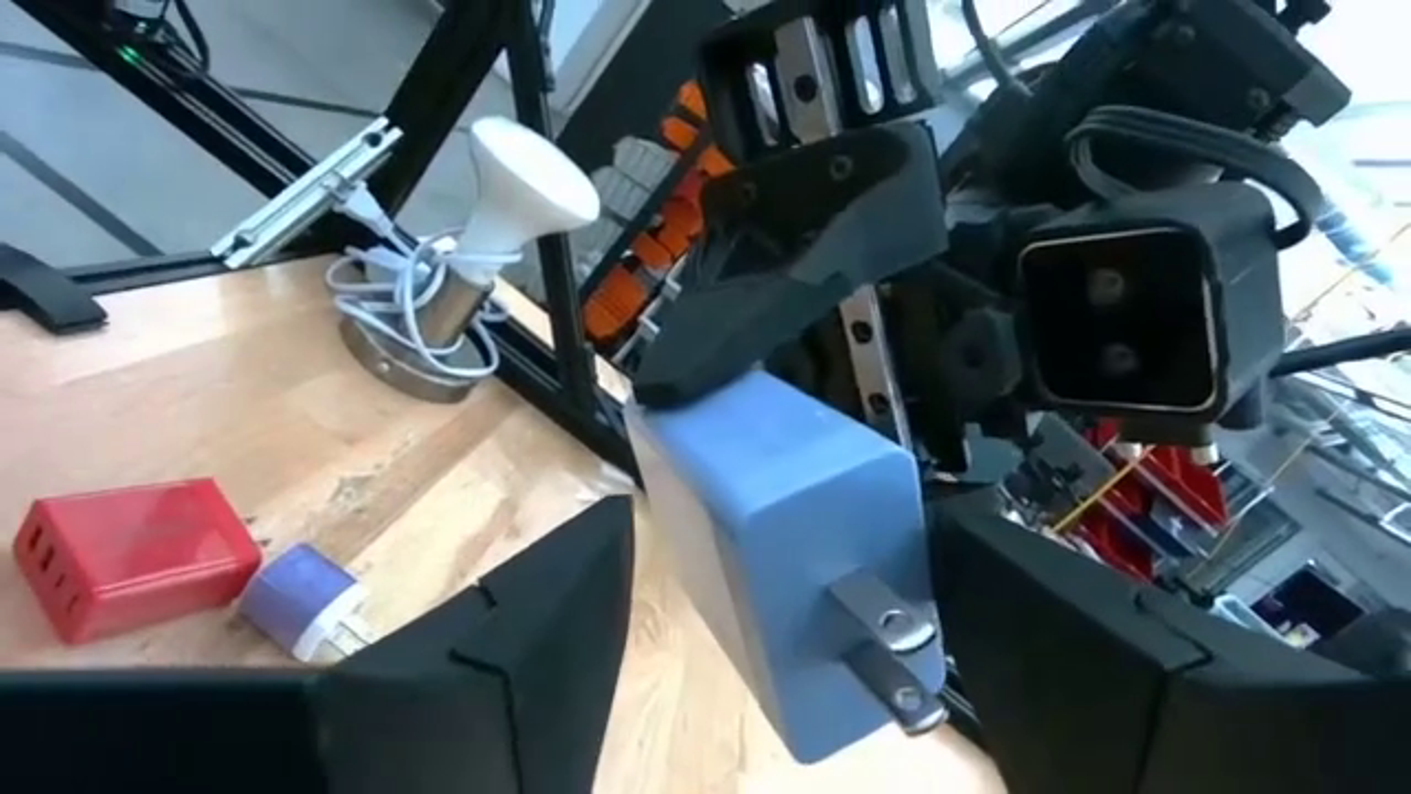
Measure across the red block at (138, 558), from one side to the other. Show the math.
True size ≈ 4.7 cm
Edges: (122, 491), (153, 622)
Apparent size = √((153 - 122)² + (622 - 491)²) = 135 px
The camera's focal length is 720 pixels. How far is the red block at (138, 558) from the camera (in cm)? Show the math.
Depth = focal length × true size / apparent size = 720 × 4.7 / 135 = 25.1 cm
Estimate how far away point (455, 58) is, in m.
0.488
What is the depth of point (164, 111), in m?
0.517
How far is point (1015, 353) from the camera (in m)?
0.174
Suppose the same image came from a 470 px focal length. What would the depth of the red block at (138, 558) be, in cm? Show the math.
Depth = focal length × true size / apparent size = 470 × 4.7 / 135 = 16.4 cm
